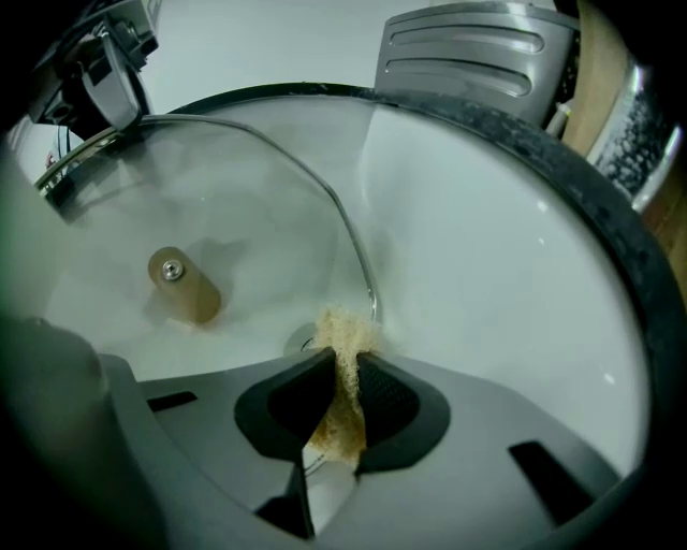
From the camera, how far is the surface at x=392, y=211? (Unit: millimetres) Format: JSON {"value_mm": 135}
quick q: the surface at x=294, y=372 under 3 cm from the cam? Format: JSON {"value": false}
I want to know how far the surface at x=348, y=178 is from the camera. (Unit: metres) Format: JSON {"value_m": 0.18}
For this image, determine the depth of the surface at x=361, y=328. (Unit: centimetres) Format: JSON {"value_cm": 11}
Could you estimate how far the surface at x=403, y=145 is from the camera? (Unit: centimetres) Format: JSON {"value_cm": 11}
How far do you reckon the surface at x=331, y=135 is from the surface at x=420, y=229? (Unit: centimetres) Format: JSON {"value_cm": 15}
